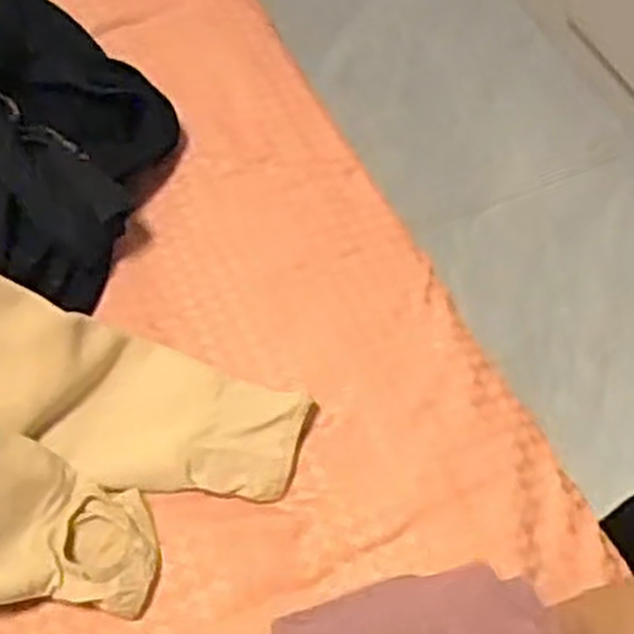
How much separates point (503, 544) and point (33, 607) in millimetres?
282

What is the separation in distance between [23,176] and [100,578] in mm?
278

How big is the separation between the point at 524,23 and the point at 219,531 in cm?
116.0

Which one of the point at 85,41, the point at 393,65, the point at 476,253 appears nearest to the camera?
the point at 85,41

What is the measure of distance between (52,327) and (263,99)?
282 mm

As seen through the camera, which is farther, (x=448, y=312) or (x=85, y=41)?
(x=85, y=41)

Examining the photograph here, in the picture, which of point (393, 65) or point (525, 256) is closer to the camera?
point (525, 256)

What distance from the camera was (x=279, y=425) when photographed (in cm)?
59.0

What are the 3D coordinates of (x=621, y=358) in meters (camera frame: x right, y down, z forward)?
(0.382, 0.050, 1.239)

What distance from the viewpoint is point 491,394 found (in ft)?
2.063

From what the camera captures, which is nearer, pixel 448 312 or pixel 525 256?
pixel 448 312

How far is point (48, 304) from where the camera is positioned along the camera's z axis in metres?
0.580

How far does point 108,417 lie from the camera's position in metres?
0.596

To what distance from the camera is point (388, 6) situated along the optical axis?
151.2cm

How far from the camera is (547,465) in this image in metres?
0.616

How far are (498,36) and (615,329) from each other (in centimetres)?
52.4

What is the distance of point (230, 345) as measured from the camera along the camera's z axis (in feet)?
2.089

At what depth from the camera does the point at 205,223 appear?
2.251 feet

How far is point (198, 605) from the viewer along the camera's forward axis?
0.551 m

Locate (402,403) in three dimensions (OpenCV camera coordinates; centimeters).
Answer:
(5.4, 5.6, 61.8)

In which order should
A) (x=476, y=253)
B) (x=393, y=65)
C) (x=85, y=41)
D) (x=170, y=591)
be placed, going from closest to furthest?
(x=170, y=591), (x=85, y=41), (x=476, y=253), (x=393, y=65)

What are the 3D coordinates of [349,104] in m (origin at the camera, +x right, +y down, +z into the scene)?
(0.047, -0.316, 1.380)

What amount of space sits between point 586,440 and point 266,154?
0.701 meters
